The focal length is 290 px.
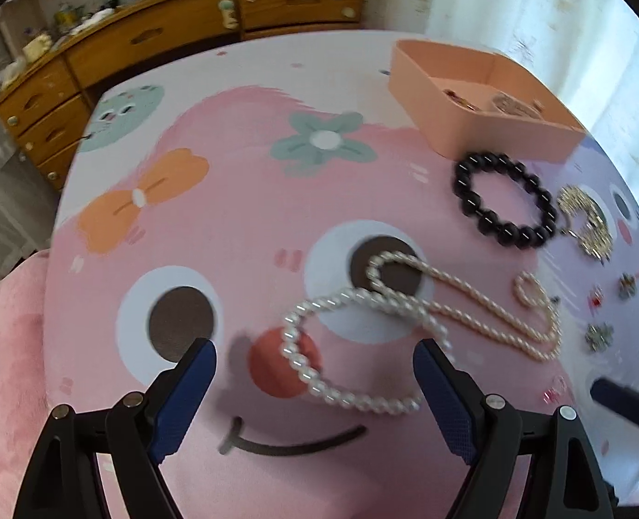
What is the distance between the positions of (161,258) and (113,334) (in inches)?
2.17

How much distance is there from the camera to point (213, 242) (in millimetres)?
154

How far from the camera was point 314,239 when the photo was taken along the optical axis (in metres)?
0.156

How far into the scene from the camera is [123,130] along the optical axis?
0.207 metres

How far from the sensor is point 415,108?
19.6cm

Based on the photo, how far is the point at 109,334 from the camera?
128mm

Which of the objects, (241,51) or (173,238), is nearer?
(173,238)

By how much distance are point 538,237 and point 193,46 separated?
838 millimetres

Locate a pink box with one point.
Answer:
(475, 106)

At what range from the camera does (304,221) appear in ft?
0.527

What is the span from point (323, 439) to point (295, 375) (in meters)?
0.034

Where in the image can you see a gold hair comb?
(588,222)

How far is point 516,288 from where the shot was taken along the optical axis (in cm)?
14.4

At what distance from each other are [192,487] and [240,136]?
0.227 metres

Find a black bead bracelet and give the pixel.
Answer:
(505, 199)

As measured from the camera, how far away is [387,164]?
0.182 meters

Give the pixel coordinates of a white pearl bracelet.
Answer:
(310,373)

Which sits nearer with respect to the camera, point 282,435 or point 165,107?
point 282,435

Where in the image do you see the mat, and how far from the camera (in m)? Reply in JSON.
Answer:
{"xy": [267, 231], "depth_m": 0.157}

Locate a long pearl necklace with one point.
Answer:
(475, 310)

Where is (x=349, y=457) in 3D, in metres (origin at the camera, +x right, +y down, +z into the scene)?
(0.015, 0.091, 0.108)

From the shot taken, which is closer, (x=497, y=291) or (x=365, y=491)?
(x=365, y=491)

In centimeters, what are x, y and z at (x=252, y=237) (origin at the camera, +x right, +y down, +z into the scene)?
(-3.7, -1.2, 15.6)
